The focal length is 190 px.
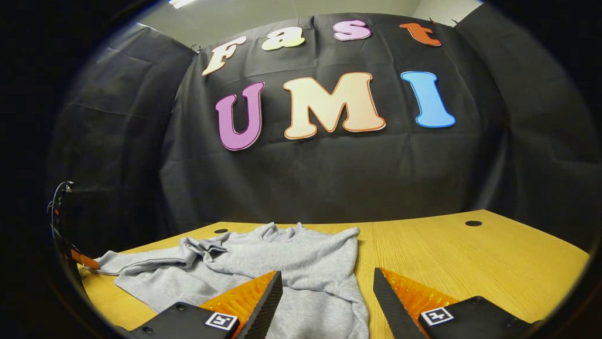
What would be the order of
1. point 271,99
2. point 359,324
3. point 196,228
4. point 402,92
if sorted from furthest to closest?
point 196,228
point 271,99
point 402,92
point 359,324

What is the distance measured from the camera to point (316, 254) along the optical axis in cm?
35.3

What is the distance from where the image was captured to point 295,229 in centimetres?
57.8

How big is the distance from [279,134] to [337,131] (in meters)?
0.23

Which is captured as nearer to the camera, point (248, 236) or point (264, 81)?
point (248, 236)

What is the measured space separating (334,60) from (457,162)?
27.16 inches

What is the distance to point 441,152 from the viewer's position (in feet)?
1.80

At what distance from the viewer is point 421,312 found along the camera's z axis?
51 millimetres

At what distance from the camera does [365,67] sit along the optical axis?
645 mm

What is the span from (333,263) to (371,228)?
28.3 centimetres

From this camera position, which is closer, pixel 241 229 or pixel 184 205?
pixel 241 229

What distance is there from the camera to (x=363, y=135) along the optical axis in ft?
2.10

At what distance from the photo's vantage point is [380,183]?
0.62 meters

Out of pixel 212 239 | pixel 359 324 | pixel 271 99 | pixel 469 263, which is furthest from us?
pixel 271 99

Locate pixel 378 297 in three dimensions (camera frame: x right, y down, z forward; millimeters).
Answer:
(59, 114, 106)

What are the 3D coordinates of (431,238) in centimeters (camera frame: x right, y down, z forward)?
(32.8, 19.3, 36.2)

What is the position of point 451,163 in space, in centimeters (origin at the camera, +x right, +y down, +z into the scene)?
(54.8, -4.4, 53.5)

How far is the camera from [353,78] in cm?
65.1

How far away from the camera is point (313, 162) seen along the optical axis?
695 millimetres

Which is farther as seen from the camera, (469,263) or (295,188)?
(295,188)

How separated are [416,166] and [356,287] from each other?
53.5cm

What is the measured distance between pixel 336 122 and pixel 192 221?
3.138 feet

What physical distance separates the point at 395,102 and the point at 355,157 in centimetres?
29.3
